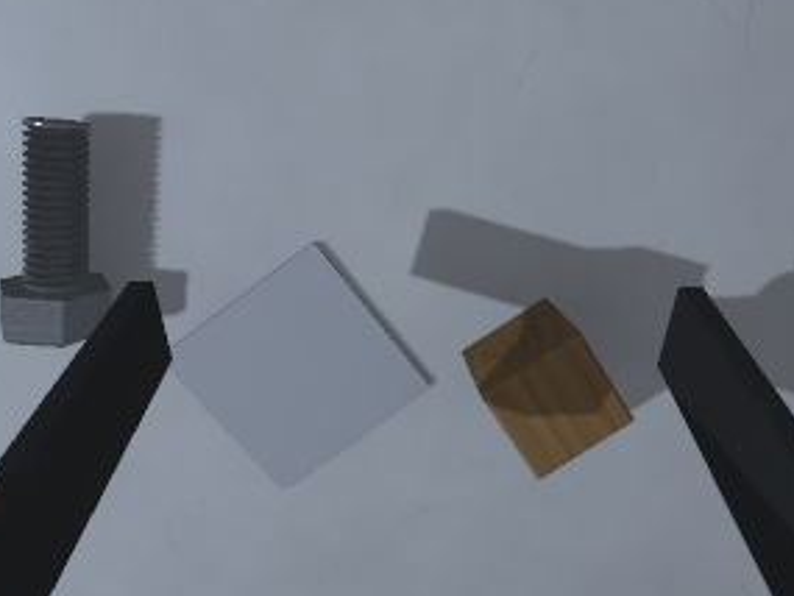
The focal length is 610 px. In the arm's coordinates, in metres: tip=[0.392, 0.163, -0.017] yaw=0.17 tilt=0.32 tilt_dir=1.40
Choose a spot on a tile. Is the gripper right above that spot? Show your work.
Tile: pixel (296, 366)
Going straight down, the gripper lands at: (391, 244)
Gap right in the image ≈ -0.029 m
Gap up in the image ≈ -0.037 m
Image right, in the arm's axes = (cos(yaw), sin(yaw)) = (cos(0.17), sin(0.17)) = (0.986, 0.169)
Image up, in the arm's axes = (-sin(yaw), cos(yaw)) = (-0.169, 0.986)
Move = gap right × image right + gap up × image up = -0.029 × (0.986, 0.169) + (-0.037) × (-0.169, 0.986) = (-0.022, -0.041) m
New position = tip + move = (0.392, 0.163) + (-0.022, -0.041) = (0.370, 0.122) m
Distance to move = √((-0.022)² + (-0.041)²) = 0.047 m
Lined up (within 0.02 m)? 0.047 ≥ 0.02, so no
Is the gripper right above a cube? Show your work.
Cube: pixel (544, 388)
Going straight down, the gripper lands at: (391, 244)
Gap right in the image ≈ 0.040 m
Gap up in the image ≈ -0.032 m
Image right, in the arm's axes = (cos(yaw), sin(yaw)) = (cos(0.17), sin(0.17)) = (0.986, 0.169)
Image up, in the arm's axes = (-sin(yaw), cos(yaw)) = (-0.169, 0.986)
Move = gap right × image right + gap up × image up = 0.040 × (0.986, 0.169) + (-0.032) × (-0.169, 0.986) = (0.045, -0.025) m
New position = tip + move = (0.392, 0.163) + (0.045, -0.025) = (0.437, 0.138) m
Distance to move = √(0.045² + (-0.025)²) = 0.051 m
Lined up (within 0.02 m)? 0.051 ≥ 0.02, so no
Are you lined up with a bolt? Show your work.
Bolt: pixel (54, 240)
Going straight down, the gripper lands at: (391, 244)
Gap right in the image ≈ -0.088 m
Gap up in the image ≈ 0.007 m
Image right, in the arm's axes = (cos(yaw), sin(yaw)) = (cos(0.17), sin(0.17)) = (0.986, 0.169)
Image up, in the arm's axes = (-sin(yaw), cos(yaw)) = (-0.169, 0.986)
Move = gap right × image right + gap up × image up = -0.088 × (0.986, 0.169) + 0.007 × (-0.169, 0.986) = (-0.088, -0.008) m
New position = tip + move = (0.392, 0.163) + (-0.088, -0.008) = (0.304, 0.155) m
Distance to move = √((-0.088)² + (-0.008)²) = 0.088 m
Lined up (within 0.02 m)? 0.088 ≥ 0.02, so no
